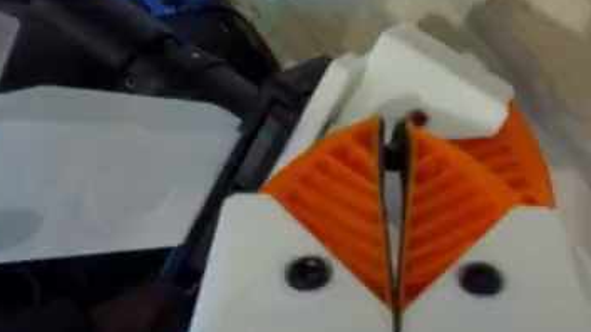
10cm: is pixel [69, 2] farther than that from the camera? yes
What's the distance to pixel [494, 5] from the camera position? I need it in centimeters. I'd say 35.1cm.
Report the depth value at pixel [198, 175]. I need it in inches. It's 9.2in away.
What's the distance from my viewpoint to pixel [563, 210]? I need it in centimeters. Estimated at 37.7cm.
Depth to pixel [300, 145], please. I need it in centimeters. About 21.9cm from the camera.
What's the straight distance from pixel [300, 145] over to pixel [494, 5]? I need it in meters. About 0.198m apart.
